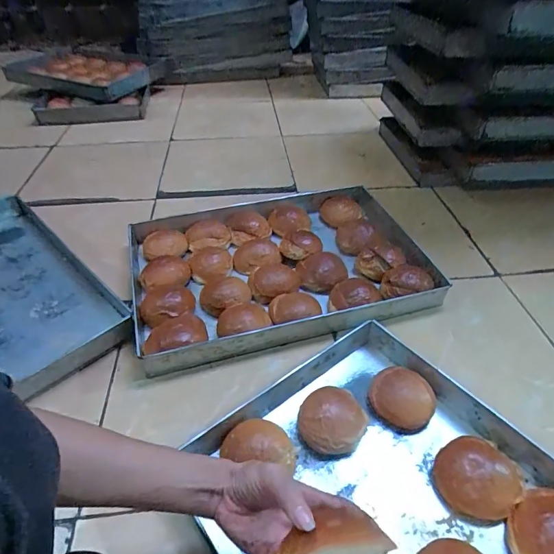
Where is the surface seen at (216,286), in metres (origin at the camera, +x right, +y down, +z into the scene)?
(-0.122, 0.020, 0.785)

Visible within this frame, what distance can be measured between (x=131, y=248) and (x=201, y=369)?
37.5 centimetres

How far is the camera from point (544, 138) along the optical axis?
3.212ft

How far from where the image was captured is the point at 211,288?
0.787m

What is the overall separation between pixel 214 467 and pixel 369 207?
75.0 cm

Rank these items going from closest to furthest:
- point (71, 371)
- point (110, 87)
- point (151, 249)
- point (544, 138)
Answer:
1. point (71, 371)
2. point (151, 249)
3. point (544, 138)
4. point (110, 87)

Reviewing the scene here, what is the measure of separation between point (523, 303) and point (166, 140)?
1235mm

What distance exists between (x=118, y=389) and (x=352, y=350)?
41.3 centimetres

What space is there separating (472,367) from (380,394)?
205mm

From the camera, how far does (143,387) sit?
672mm

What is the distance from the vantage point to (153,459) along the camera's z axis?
1.282 feet

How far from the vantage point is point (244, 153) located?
4.542 ft

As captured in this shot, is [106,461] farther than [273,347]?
No

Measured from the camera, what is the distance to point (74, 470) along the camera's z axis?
354 millimetres

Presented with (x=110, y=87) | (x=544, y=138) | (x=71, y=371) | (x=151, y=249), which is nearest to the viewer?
(x=71, y=371)

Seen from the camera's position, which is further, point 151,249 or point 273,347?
point 151,249

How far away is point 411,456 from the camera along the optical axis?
575 mm

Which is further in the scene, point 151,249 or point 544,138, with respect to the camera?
point 544,138

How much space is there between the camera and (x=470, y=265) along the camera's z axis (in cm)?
88.6

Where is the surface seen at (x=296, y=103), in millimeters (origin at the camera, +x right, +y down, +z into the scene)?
(83, -734, 1652)

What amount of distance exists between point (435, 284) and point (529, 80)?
52.6cm

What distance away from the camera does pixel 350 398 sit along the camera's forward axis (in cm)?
60.0

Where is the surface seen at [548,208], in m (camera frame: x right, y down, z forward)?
(0.684, -0.172, 0.987)
